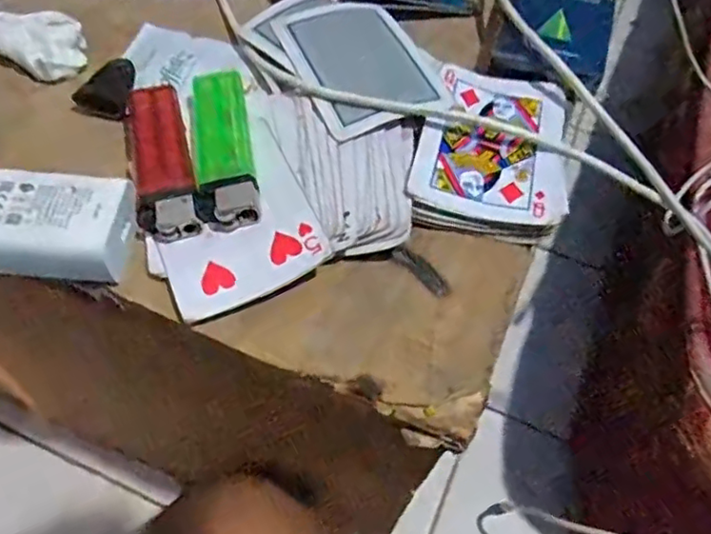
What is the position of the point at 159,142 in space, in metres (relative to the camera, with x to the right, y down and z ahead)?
(-0.083, -0.053, 0.263)

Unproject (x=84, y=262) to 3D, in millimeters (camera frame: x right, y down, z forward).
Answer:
(-99, -2, 227)

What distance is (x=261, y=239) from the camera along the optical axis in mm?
246

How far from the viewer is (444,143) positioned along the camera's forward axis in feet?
0.910

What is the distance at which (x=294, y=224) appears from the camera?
246mm

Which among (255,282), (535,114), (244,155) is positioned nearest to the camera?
(255,282)

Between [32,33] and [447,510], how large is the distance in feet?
1.489

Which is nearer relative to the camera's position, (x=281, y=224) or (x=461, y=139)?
(x=281, y=224)

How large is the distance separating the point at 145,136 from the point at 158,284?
67 millimetres

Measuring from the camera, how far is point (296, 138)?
274 mm

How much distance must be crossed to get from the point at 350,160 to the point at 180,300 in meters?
0.094

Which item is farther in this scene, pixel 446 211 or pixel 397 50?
pixel 397 50

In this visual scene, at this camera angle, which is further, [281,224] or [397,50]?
[397,50]

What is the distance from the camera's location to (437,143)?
27.6 cm

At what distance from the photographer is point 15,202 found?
23.3 centimetres

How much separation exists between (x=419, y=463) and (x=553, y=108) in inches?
13.58

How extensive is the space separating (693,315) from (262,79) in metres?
0.304

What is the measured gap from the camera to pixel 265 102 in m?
0.286

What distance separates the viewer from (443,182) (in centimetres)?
26.4

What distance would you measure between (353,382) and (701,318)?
277mm

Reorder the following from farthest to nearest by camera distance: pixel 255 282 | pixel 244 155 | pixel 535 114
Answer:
pixel 535 114 → pixel 244 155 → pixel 255 282

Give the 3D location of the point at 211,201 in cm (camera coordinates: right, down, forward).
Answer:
(-5.7, -2.6, 24.7)

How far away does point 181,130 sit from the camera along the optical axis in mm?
271
